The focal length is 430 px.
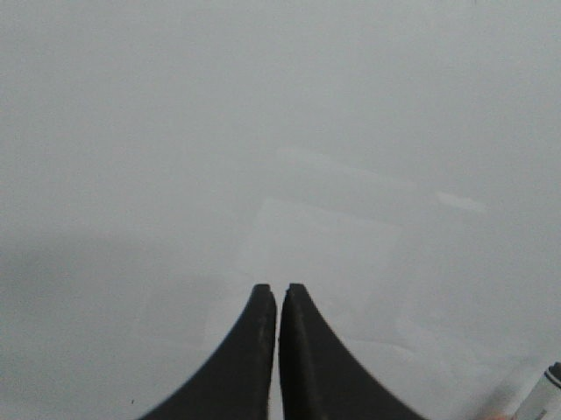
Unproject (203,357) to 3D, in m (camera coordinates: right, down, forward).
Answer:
(-0.040, 0.086, 0.227)

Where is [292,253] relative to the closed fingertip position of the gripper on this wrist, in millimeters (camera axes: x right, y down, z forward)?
(6, -3, 93)

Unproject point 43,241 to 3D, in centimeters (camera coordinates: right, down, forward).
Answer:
(-10.7, 2.2, 19.7)

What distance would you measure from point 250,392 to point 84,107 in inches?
5.86

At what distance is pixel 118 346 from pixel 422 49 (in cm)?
20.0

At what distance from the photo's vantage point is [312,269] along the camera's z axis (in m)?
0.21

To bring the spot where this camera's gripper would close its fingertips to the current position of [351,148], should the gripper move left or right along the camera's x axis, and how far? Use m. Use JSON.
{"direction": "right", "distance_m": 0.032}

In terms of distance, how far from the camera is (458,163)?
7.85 inches

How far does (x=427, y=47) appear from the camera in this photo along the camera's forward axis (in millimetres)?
180

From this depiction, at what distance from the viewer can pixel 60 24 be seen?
0.17 metres

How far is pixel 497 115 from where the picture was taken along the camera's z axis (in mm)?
193

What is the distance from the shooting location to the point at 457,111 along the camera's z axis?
7.50 inches

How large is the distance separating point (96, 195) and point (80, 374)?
10.1cm

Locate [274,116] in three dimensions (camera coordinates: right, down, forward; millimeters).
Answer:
(-3, -33, 185)

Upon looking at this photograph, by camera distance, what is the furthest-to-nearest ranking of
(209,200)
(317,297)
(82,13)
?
1. (317,297)
2. (209,200)
3. (82,13)

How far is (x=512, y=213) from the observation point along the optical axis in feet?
0.69

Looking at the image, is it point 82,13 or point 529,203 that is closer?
point 82,13

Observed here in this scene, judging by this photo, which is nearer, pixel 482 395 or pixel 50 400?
pixel 50 400

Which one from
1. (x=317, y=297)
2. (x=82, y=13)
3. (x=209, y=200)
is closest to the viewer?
(x=82, y=13)

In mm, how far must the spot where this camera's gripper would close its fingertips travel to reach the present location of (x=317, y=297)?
108

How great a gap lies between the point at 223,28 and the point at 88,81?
5.8 cm

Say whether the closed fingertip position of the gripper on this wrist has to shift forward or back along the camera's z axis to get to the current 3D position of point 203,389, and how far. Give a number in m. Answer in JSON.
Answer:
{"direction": "back", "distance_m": 0.049}

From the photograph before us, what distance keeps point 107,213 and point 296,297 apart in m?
0.12

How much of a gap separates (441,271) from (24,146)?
0.657 ft

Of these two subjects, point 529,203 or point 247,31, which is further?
point 529,203

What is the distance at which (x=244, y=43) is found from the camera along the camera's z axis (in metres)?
0.17

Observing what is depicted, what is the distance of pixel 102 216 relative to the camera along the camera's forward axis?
0.20 m
